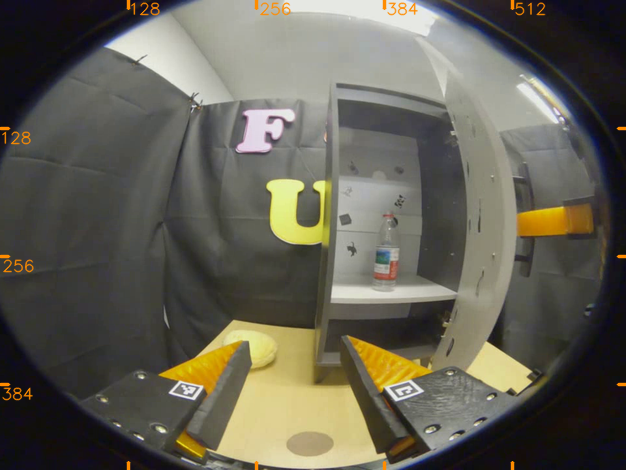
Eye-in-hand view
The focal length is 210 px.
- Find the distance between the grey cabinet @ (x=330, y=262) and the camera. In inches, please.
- 16.9 in
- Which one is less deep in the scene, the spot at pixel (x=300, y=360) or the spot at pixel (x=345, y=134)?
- the spot at pixel (x=300, y=360)
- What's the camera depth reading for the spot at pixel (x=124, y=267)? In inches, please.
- 22.1 in
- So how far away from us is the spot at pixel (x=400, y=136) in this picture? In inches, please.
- 27.9 in
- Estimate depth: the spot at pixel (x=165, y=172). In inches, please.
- 30.4 in
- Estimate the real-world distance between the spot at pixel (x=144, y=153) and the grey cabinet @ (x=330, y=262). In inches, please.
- 36.9 in
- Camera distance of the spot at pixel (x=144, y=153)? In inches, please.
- 24.9 in
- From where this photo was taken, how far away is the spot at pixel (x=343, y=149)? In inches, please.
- 28.1 in
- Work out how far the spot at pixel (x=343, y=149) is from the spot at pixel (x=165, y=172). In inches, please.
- 32.1 in
